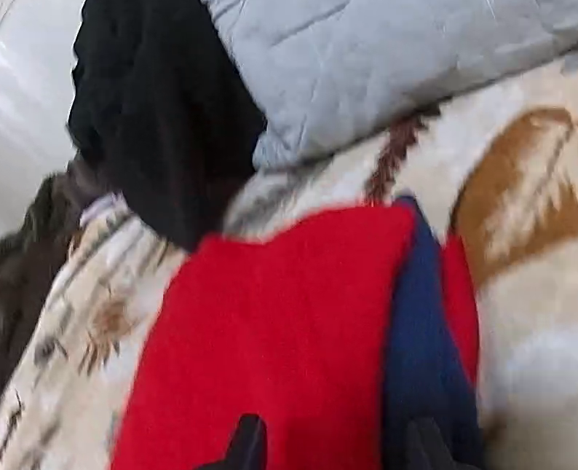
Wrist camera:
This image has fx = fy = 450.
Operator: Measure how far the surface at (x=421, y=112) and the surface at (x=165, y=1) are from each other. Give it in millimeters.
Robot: 292
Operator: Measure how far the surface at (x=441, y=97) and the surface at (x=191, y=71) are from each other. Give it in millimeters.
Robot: 231
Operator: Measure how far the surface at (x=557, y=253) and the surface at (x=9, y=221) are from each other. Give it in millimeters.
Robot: 1439
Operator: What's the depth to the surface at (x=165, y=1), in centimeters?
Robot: 42.2
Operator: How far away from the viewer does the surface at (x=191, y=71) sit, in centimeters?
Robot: 40.8
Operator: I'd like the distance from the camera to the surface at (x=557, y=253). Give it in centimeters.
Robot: 18.9
